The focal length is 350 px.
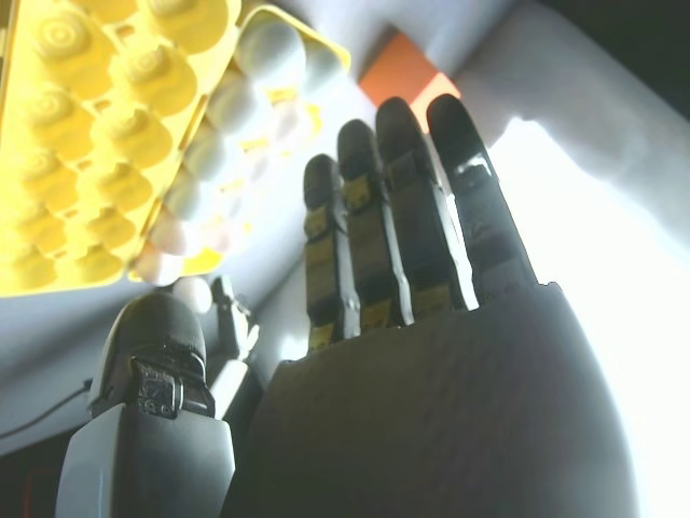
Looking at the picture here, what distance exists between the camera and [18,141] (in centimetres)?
15.0

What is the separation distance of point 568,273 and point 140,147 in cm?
57.5

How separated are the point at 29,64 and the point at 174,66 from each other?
53 millimetres

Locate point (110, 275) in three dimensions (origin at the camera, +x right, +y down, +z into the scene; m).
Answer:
(-0.183, 0.005, 0.250)

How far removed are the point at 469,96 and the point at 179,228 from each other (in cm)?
51.0

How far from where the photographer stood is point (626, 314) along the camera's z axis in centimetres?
50.5

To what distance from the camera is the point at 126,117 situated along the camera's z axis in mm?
174

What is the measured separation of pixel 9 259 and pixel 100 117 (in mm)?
107

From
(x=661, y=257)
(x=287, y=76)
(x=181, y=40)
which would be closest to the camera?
(x=181, y=40)

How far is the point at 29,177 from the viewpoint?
0.167 m

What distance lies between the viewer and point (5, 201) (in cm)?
16.8

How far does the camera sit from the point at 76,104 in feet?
0.502

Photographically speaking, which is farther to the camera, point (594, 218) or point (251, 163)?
point (594, 218)

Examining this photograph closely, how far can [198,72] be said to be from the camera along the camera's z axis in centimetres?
16.1

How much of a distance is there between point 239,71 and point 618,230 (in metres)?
0.531

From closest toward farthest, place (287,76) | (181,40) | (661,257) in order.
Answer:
1. (181,40)
2. (287,76)
3. (661,257)

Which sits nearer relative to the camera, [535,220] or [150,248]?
[150,248]

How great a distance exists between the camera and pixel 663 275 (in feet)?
1.563

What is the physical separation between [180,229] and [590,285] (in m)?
0.555

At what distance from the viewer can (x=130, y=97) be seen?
16.4 cm

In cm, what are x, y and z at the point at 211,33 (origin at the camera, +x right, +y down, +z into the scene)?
(-6.7, -10.3, 15.2)

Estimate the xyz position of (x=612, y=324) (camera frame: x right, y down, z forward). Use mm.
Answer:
(367, 83, 516)

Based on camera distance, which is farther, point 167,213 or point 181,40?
point 167,213
